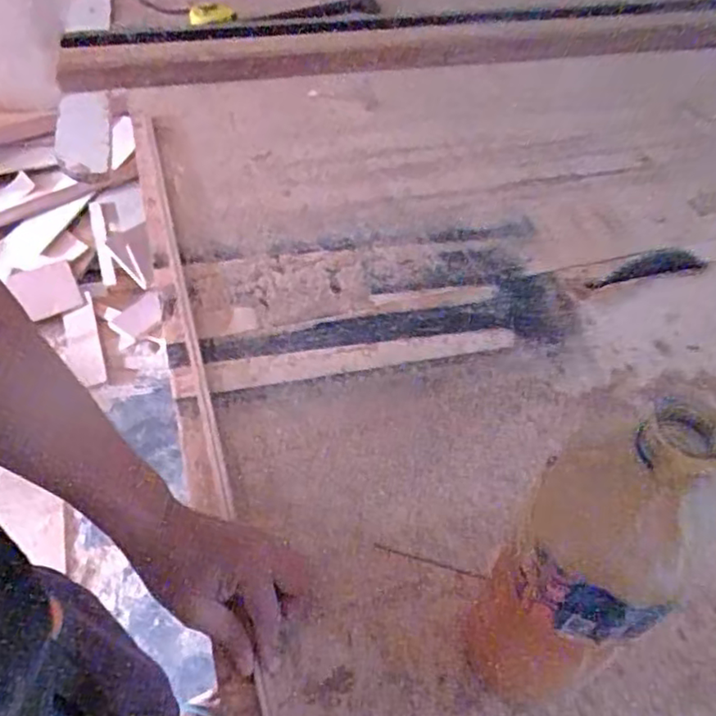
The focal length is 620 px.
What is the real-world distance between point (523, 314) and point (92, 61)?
0.77m

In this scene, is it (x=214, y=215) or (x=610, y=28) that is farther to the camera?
(x=610, y=28)

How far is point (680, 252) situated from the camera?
0.72 m

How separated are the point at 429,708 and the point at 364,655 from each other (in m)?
0.06

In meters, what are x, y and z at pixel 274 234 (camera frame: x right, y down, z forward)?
(-0.099, -0.146, 0.738)

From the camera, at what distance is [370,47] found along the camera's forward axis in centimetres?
102.4

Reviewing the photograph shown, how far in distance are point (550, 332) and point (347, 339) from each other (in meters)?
0.22

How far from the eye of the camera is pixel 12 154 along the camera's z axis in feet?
5.80

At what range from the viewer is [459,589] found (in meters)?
0.51

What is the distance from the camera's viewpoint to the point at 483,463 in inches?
22.47

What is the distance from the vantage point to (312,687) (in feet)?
1.50

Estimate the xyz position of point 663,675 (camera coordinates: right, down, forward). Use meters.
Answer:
(0.231, 0.239, 0.470)

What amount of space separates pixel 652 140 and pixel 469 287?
38.4 centimetres

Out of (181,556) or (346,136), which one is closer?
(181,556)

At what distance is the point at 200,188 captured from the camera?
0.80 m

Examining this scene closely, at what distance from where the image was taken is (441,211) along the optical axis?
764 millimetres

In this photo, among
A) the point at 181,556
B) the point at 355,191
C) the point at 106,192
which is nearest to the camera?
the point at 181,556

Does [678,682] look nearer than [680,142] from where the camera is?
Yes

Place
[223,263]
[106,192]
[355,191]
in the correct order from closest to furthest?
1. [223,263]
2. [355,191]
3. [106,192]

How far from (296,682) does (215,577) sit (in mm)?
101

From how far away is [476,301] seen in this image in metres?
0.69

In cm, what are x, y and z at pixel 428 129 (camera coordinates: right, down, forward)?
(9.5, -30.8, 83.8)

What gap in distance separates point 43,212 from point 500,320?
5.114 ft
